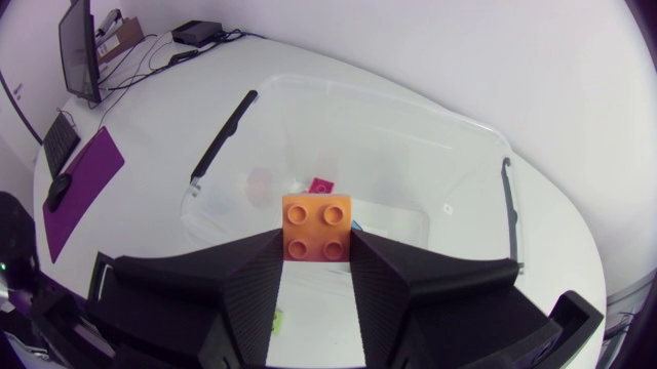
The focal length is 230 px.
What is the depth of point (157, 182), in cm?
36.2
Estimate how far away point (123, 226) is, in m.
0.309
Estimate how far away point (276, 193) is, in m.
0.320
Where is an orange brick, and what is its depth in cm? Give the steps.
Location: (315, 213)
Opposite edges: (282, 228), (350, 228)
Apparent span = 350 − 282 = 68 px
Physical span ≈ 3.0 cm
Distance from the camera = focal length × physical span / apparent span = 230 × 3.0 / 68 = 10.1 cm
